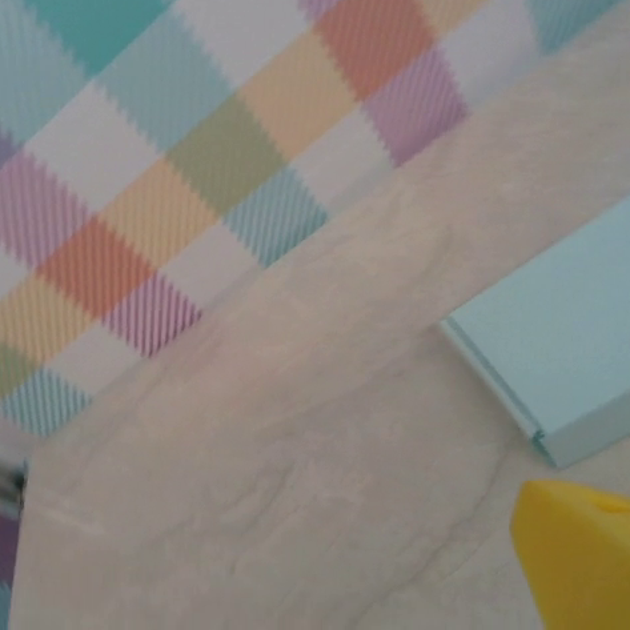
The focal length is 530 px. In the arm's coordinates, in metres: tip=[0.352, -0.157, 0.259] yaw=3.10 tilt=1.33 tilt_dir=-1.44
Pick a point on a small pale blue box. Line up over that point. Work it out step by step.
Small pale blue box: at (574, 337)
Spot straight below the gripper: below the picture
Error right in the picture ≈ 0.080 m
Error up in the picture ≈ 0.152 m
Picture right, in the arm's axes = (cos(yaw), sin(yaw)) = (cos(3.10), sin(3.10)) = (-0.999, 0.042)
Picture up, in the arm's axes = (-sin(yaw), cos(yaw)) = (-0.042, -0.999)
Move = error right * picture right + error up * picture up = 0.080 * (-0.999, 0.042) + 0.152 * (-0.042, -0.999) = (-0.086, -0.148) m
Target = tip + move = (0.352, -0.157) + (-0.086, -0.148) = (0.266, -0.305) m
Length of the move = sqrt((-0.086)^2 + (-0.148)^2) = 0.171 m
Lined up before the move (within 0.02 m)? 0.171 >= 0.02, so no
